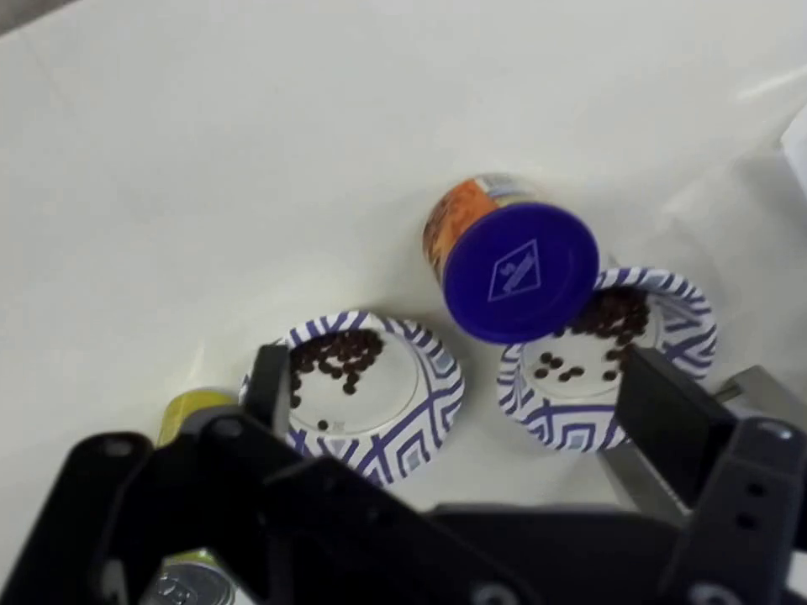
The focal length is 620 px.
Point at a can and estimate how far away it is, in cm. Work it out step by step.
Position in the image: (509, 246)
Edges: (478, 175), (547, 333)
Size in the image = sqrt((547 - 478)**2 + (333 - 175)**2) = 172 px
Real size ~ 10.1 cm
Depth = focal length * real size / size in the image = 620 * 10.1 / 172 = 36.4 cm
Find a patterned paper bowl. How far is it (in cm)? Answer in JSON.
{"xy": [565, 410], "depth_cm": 45.8}
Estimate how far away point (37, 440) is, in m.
0.439
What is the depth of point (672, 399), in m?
0.134
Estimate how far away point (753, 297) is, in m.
0.442
